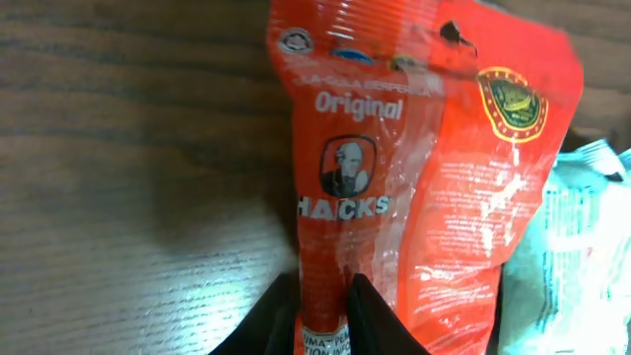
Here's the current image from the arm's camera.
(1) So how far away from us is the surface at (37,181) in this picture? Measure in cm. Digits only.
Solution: 10.5
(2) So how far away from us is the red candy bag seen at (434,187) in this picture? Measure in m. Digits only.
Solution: 0.111
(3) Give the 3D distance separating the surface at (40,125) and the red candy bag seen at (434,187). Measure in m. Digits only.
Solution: 0.133
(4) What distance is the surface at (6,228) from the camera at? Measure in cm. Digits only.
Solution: 10.4
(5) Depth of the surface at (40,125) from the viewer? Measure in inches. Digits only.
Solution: 4.1
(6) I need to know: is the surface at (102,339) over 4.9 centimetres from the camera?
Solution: Yep.
